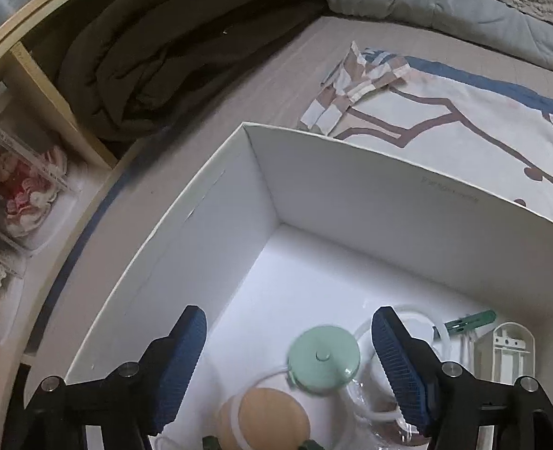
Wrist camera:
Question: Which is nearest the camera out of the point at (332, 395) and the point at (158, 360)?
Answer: The point at (158, 360), it seems.

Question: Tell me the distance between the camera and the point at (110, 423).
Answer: Roughly 5.0 cm.

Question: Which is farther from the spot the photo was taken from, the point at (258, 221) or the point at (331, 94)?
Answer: The point at (331, 94) is further.

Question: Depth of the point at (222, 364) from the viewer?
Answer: Estimated at 21.0 cm.

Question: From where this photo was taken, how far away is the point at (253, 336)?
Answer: Its depth is about 21.9 cm.

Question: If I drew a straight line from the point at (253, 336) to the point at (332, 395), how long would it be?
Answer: Just about 7.7 cm.

